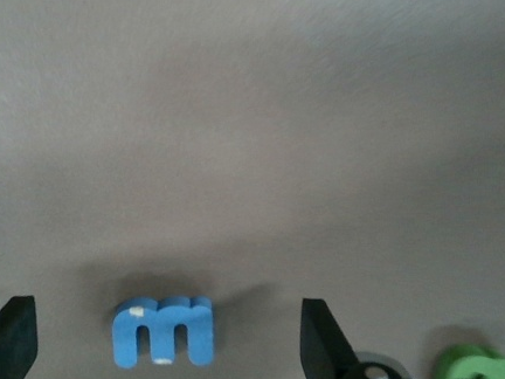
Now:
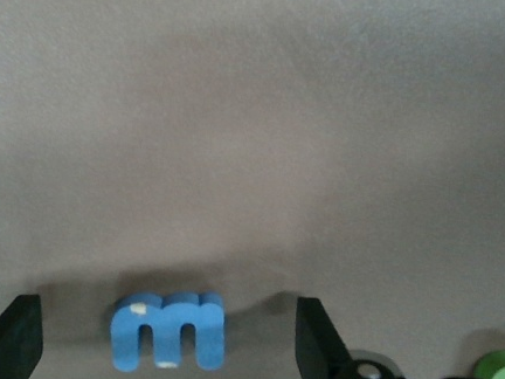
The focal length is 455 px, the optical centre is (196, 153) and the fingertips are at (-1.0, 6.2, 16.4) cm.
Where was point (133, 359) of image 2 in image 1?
[133, 358]
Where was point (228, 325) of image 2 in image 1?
[216, 325]
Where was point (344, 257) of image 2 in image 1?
[324, 255]
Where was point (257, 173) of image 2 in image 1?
[250, 179]
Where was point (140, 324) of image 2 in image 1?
[138, 325]
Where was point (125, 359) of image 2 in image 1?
[125, 358]
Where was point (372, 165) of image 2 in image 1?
[356, 168]
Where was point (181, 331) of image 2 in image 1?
[175, 331]
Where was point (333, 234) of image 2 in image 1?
[316, 233]
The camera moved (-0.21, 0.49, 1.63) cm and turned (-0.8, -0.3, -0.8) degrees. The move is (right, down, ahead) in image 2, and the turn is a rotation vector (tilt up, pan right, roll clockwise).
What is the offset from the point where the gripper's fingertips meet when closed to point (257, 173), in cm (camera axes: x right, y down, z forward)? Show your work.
Same point in image 1: (250, 179)
Lens distortion: small
With the camera's turn undone = (250, 179) rotated by (0.8, 0.3, 0.8) degrees = (252, 173)
Shift in x = 252 - 257 = -5 px, too small to triangulate
Depth by eye ≈ 14.5 cm
Right of the camera = (x - centre x) × depth / focal length = (257 - 196) × 14.5 / 455 = 1.9 cm
Down from the camera = (y - centre y) × depth / focal length = (173 - 153) × 14.5 / 455 = 0.6 cm
From the fingertips = (right, down, depth) - fingertips = (1.9, 0.6, 14.5) - (-1.0, 6.2, 16.4) = (2.9, -5.6, -1.9) cm
Between the fingers? no
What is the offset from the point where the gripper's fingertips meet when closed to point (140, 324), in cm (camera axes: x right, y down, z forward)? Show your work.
Same point in image 1: (138, 325)
Lens distortion: small
With the camera's turn undone = (138, 325) rotated by (0.8, 0.3, 0.8) degrees = (138, 317)
Shift in y = 317 - 324 = -7 px, too small to triangulate
Depth by eye ≈ 14.5 cm
Right of the camera = (x - centre x) × depth / focal length = (140 - 196) × 14.5 / 455 = -1.8 cm
Down from the camera = (y - centre y) × depth / focal length = (324 - 153) × 14.5 / 455 = 5.4 cm
From the fingertips = (right, down, depth) - fingertips = (-1.8, 5.4, 14.5) - (-1.0, 6.2, 16.4) = (-0.8, -0.8, -1.9) cm
Between the fingers? yes
